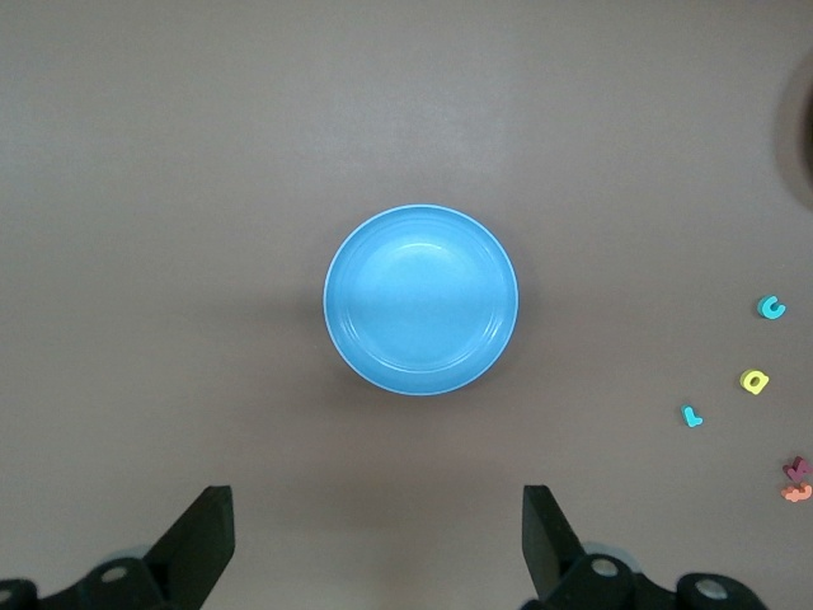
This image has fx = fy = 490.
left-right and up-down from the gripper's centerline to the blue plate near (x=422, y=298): right: 0.9 inches / up: 1.7 inches
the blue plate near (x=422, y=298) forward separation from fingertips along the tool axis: 14.2 inches
